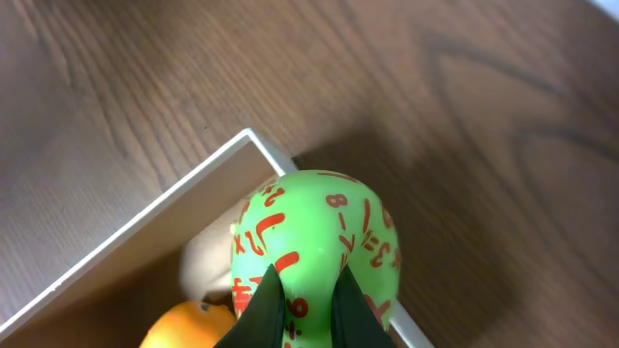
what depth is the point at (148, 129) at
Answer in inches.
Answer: 10.7 in
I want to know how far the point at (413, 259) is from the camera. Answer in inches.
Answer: 9.0 in
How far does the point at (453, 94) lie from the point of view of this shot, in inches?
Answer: 9.3 in
